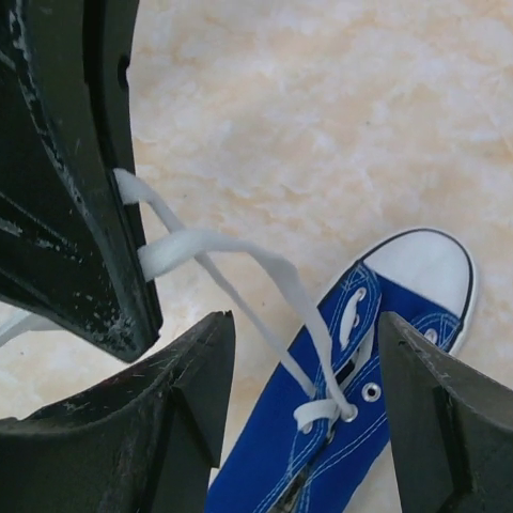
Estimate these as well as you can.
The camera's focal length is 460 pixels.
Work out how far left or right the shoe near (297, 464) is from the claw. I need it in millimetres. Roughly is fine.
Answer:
left 5 millimetres
